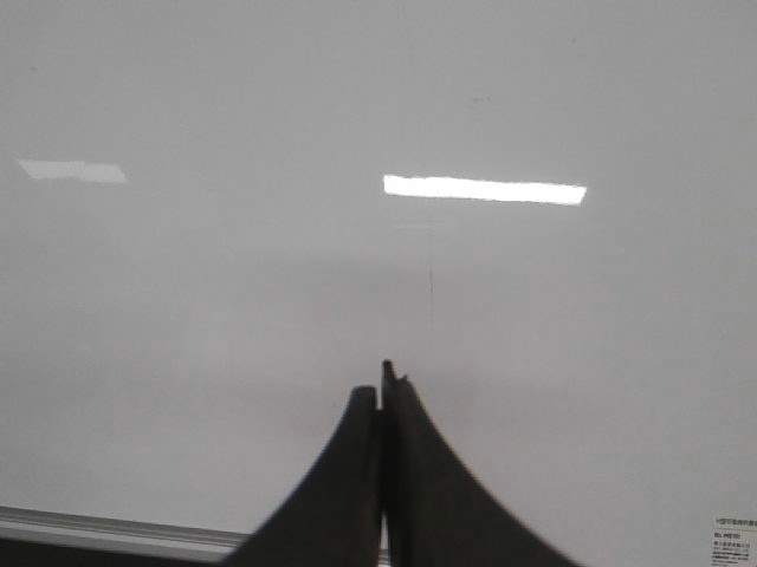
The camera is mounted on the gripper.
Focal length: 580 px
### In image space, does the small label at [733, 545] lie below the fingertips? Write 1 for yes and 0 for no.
1.

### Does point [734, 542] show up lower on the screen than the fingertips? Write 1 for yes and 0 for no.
1.

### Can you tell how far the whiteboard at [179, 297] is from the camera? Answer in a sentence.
The camera depth at the whiteboard at [179, 297] is 32.9 cm.

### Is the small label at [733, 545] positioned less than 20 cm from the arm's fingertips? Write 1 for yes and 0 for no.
0

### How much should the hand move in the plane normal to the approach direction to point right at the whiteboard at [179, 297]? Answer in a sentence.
To line the gripper up with the whiteboard at [179, 297] in its own frame, it should move 11.5 cm left and 5.9 cm down.

